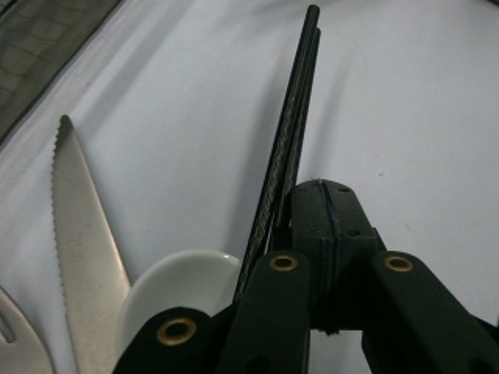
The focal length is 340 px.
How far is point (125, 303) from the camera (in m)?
0.101
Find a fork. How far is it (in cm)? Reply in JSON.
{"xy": [17, 354], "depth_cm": 9.7}
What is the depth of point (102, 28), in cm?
15.4
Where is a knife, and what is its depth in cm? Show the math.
Location: (95, 281)
Opposite edges: (56, 248), (114, 240)
Span in the image = √((114 - 56)² + (248 - 240)²) = 59 px
Actual span ≈ 1.8 cm
Depth = focal length · actual span / span in the image = 340 · 1.8 / 59 = 10.4 cm
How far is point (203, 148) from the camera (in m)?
0.132
